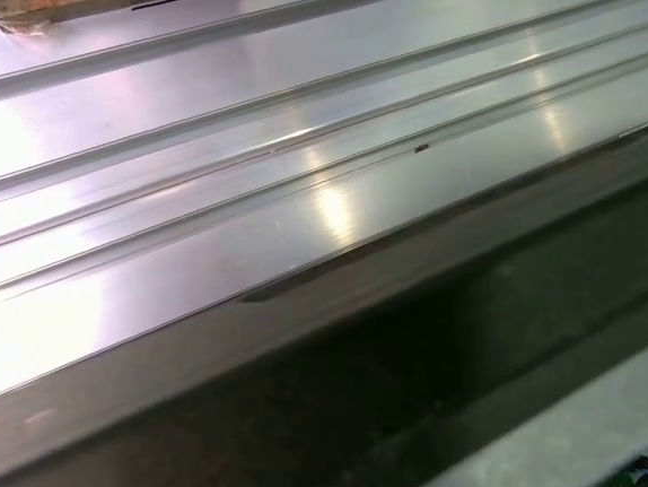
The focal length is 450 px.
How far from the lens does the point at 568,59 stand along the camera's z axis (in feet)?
0.863

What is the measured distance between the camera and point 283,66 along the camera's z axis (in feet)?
0.700

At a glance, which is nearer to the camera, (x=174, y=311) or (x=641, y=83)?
(x=174, y=311)

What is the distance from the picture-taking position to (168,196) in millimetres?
192

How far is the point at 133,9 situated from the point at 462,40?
0.539ft

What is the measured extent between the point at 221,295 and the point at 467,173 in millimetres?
139

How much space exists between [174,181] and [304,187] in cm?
5.8

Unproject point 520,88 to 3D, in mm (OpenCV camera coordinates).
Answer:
(108, -85, 251)

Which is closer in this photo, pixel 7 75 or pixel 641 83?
pixel 7 75

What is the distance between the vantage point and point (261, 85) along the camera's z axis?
0.209 metres

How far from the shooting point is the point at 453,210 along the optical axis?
0.231 metres

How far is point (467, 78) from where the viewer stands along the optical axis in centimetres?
24.2

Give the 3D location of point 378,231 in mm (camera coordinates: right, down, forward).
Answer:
(26, -6, 218)

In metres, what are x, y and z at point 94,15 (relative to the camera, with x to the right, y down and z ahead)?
(-0.099, -0.099, 0.191)

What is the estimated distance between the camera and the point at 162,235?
190mm

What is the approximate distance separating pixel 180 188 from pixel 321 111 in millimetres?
76

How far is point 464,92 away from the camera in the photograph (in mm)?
241

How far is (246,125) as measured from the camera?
205 millimetres

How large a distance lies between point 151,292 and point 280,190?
0.238 ft

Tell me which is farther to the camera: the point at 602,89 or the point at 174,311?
the point at 602,89

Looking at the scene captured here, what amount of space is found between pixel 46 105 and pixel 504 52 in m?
0.229
